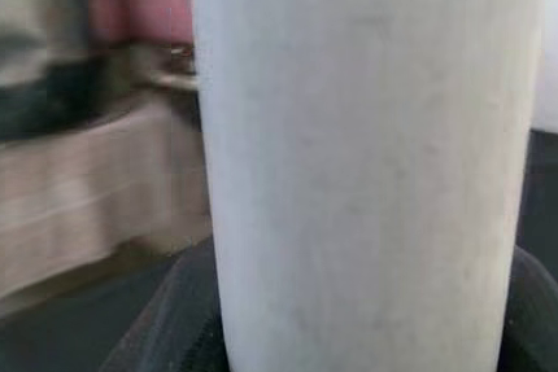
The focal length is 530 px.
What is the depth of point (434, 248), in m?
0.05
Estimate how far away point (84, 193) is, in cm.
73.2
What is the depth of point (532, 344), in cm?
6.0
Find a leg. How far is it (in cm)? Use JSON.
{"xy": [367, 182], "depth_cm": 5.1}
